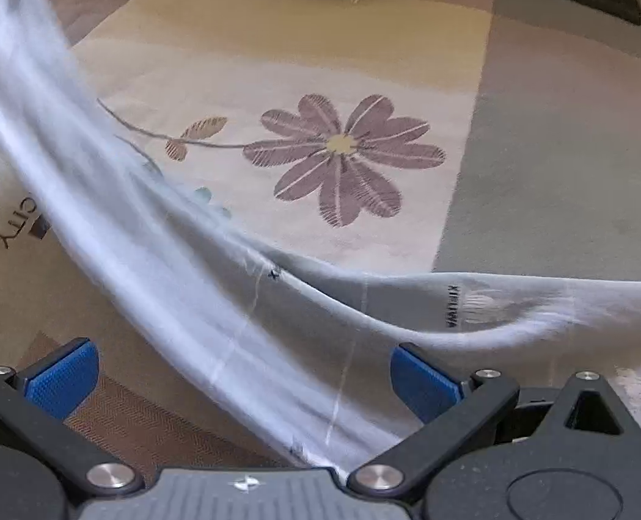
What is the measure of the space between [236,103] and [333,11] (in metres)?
0.135

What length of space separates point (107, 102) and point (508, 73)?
0.961 ft

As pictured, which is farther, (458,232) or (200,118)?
(200,118)

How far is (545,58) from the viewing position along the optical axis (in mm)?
294

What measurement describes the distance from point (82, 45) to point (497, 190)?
0.368 m

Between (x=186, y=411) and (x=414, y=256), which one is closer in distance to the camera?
(x=186, y=411)

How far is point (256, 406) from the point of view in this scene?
16.4cm

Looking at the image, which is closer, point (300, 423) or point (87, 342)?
point (87, 342)

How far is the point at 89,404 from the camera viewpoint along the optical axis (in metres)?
0.183

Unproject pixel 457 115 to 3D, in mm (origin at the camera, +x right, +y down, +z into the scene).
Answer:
(88, -88, 265)

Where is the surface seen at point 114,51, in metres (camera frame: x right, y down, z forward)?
(-0.171, -0.180, 0.330)

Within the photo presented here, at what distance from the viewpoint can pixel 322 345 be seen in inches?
6.68

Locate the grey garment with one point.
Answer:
(116,211)

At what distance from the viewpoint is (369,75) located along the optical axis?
0.290 m

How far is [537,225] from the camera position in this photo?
8.70 inches

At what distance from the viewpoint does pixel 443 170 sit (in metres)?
0.244

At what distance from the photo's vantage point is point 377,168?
0.248m

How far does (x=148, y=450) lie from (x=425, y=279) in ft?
0.470
